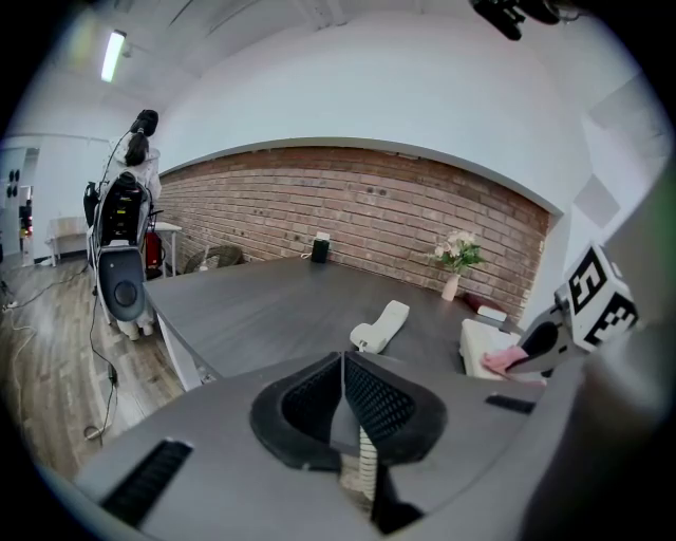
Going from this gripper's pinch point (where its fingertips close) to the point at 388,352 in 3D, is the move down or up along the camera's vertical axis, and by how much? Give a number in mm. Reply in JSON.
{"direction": "down", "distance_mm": 89}

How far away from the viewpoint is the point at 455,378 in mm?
64

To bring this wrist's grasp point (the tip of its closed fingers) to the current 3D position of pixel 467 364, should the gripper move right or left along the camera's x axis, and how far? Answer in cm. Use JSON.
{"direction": "right", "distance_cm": 21.5}

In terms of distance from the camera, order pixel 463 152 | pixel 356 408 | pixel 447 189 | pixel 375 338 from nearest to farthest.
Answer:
1. pixel 356 408
2. pixel 375 338
3. pixel 463 152
4. pixel 447 189

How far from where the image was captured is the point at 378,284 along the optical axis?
68.2cm

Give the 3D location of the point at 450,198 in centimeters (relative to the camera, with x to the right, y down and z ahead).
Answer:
(58.5, -39.2, 70.3)

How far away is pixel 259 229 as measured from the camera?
106.8 cm

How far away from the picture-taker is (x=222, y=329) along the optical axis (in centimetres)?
20.8

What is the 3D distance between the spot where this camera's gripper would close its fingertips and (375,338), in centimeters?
12.2

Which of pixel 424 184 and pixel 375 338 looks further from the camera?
pixel 424 184

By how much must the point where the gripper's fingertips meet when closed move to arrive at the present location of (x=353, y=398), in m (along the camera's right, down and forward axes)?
(0.000, 0.030, -0.023)

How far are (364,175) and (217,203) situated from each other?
51.99 inches

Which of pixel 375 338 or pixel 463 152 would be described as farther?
pixel 463 152

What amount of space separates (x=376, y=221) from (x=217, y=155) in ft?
4.963

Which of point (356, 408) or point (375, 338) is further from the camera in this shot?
point (375, 338)

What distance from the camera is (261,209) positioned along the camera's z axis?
1.040m

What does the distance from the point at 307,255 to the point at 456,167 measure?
3.193 feet

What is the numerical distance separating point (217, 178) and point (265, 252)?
38.04 inches

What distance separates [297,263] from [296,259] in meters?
0.084

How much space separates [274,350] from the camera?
0.205 m

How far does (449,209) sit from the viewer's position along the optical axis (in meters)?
0.716

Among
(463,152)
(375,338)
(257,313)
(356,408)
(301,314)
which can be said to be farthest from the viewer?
(463,152)

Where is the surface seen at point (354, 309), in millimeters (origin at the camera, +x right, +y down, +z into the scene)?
(36, 96, 400)

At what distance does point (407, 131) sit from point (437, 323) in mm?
846

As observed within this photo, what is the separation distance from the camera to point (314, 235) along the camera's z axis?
37.56 inches

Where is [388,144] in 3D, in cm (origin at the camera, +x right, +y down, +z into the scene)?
(23.7, -63.5, 64.8)

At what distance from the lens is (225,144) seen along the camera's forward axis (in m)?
0.903
